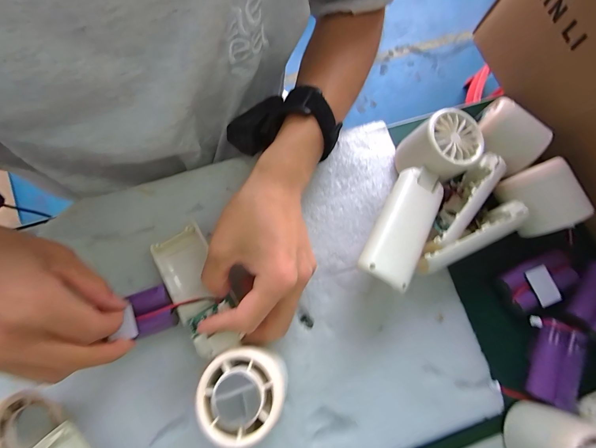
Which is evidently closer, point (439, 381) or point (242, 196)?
point (242, 196)

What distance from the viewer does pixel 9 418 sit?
0.18 meters

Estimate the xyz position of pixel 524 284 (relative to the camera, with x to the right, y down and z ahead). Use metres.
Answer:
(0.203, 0.054, 0.248)

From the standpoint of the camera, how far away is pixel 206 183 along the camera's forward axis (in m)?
0.26

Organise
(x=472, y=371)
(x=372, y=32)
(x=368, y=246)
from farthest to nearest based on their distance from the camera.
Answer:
1. (x=372, y=32)
2. (x=472, y=371)
3. (x=368, y=246)

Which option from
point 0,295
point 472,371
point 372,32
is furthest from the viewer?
point 372,32

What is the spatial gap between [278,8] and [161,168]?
7.14 inches

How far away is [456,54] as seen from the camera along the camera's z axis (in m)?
1.20

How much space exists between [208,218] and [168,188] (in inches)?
1.93

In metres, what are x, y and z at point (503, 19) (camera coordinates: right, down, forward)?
(0.209, -0.207, 0.282)

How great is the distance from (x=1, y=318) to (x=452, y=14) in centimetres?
178.0

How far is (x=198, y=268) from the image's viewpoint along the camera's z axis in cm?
24.2

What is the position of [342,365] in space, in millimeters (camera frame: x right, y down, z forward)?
(37, 119, 232)

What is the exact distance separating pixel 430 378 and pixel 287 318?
136mm

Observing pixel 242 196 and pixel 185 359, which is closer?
pixel 242 196

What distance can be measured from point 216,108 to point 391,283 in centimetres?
20.6

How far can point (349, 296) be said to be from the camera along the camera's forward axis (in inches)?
9.70

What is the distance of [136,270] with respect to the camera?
0.800 feet

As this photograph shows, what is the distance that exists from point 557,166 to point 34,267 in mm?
391

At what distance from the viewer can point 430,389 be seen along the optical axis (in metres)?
0.23

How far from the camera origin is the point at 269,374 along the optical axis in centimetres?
18.1

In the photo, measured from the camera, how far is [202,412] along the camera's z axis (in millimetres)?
175

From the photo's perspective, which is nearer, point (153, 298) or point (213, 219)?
point (153, 298)
